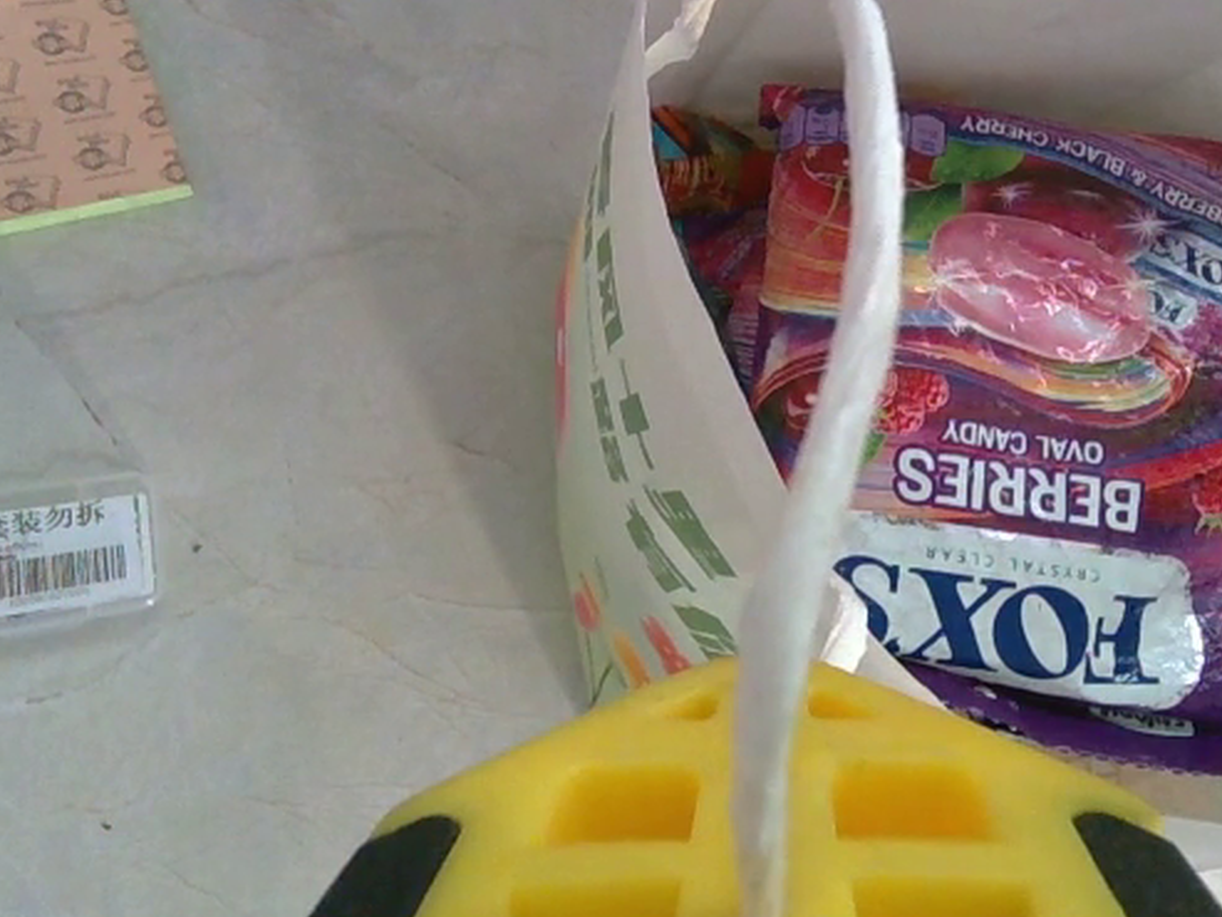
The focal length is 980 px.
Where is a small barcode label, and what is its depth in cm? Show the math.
Pixel: (63, 551)
Endpoints: (52, 502), (69, 612)
Apparent span = √((69 - 52)² + (612 - 502)²) = 111 px
True span ≈ 3.2 cm
Distance from the camera = focal length · true span / apparent span = 980 · 3.2 / 111 = 28.3 cm
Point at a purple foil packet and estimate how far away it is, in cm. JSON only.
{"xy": [1042, 439], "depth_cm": 20.7}
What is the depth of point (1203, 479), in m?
0.211
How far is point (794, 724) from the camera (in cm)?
7.4
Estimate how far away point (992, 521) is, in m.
0.202
